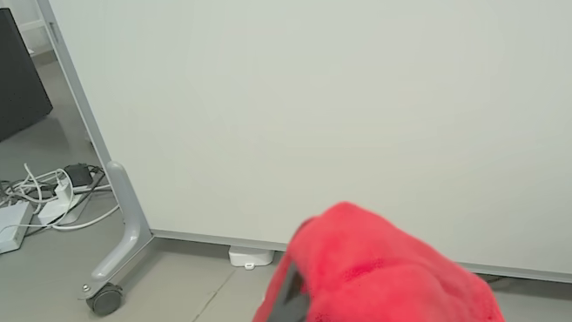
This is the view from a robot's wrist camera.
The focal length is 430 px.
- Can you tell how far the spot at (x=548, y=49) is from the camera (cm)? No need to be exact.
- 51 centimetres
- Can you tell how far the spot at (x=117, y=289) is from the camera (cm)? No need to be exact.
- 86 centimetres
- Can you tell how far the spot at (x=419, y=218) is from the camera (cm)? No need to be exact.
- 69 centimetres
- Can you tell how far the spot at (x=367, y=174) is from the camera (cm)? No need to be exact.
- 69 centimetres
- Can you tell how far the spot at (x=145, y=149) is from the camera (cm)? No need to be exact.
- 85 centimetres
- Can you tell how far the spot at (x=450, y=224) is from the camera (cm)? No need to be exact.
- 67 centimetres
